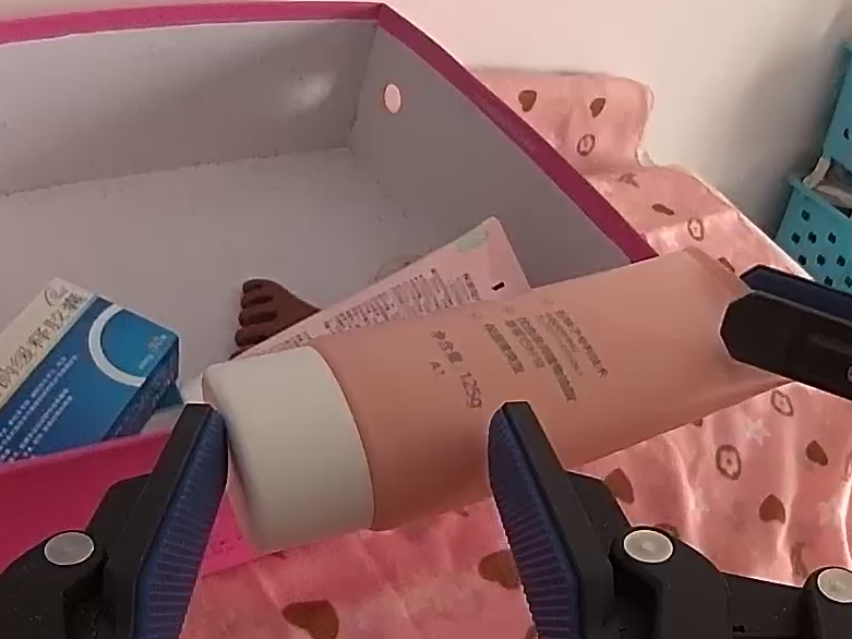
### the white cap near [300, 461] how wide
0.9 in

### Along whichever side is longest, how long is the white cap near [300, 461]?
1.5 in

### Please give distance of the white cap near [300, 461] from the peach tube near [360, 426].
0.5 in

